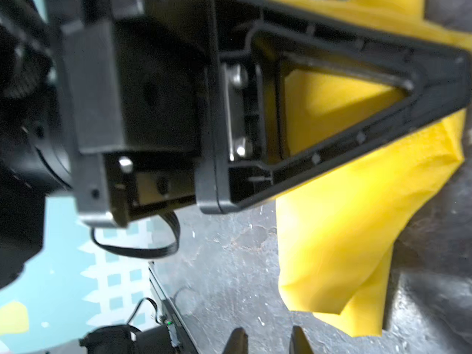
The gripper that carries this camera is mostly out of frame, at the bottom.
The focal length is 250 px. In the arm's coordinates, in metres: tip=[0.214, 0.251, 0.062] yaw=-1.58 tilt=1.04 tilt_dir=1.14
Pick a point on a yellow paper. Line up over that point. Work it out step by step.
Yellow paper: at (342, 217)
Going straight down, the gripper lands at: (336, 313)
Error right in the image ≈ 0.010 m
Error up in the image ≈ 0.044 m
Image right, in the arm's axes = (cos(yaw), sin(yaw)) = (cos(-1.58), sin(-1.58)) = (-0.009, -1.000)
Image up, in the arm's axes = (-sin(yaw), cos(yaw)) = (1.000, -0.009)
Move = error right * image right + error up * image up = 0.010 * (-0.009, -1.000) + 0.044 * (1.000, -0.009) = (0.044, -0.010) m
Goal = tip + move = (0.214, 0.251) + (0.044, -0.010) = (0.258, 0.241) m
Distance to move = sqrt(0.044^2 + (-0.010)^2) = 0.045 m
Lined up to begin with (within 0.02 m)? 0.045 >= 0.02, so no
